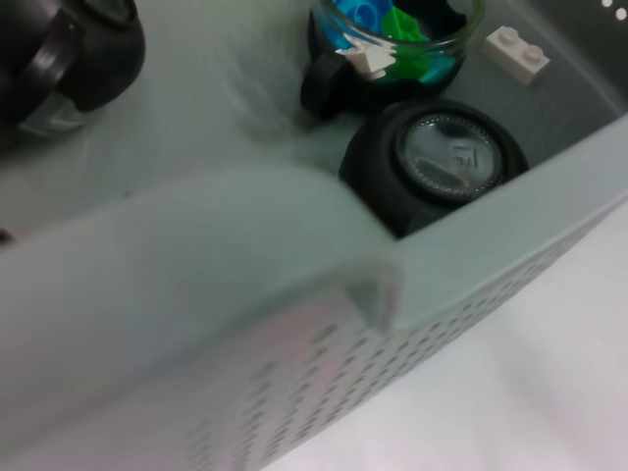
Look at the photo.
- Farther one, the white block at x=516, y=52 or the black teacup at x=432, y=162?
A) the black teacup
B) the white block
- B
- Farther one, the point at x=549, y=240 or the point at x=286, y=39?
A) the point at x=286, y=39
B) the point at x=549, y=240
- A
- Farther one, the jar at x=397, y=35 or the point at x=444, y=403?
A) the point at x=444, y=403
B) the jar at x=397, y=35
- B
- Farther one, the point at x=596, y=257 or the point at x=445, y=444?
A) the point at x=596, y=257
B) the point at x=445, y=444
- A
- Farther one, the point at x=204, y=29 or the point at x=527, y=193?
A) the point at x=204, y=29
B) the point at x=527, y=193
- A
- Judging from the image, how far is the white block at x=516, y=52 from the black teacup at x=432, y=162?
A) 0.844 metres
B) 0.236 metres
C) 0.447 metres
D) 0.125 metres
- D
